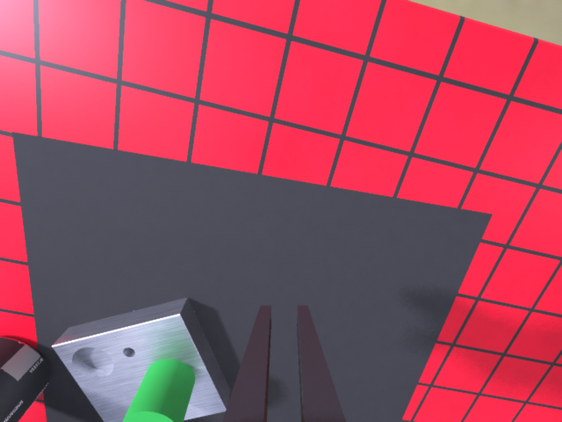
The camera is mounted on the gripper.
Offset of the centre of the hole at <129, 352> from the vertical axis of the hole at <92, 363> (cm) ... 3.1
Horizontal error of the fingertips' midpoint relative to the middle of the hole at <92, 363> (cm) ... 17.5
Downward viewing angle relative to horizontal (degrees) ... 70
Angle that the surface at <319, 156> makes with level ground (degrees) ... 0
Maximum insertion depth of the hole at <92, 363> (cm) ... 0.8
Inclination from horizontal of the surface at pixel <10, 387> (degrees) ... 90
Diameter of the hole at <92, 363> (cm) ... 3.1
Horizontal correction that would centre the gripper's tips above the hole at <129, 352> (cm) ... 14.5
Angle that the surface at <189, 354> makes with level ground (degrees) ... 0
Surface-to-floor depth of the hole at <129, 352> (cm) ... 0.7
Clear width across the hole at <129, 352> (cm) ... 0.9
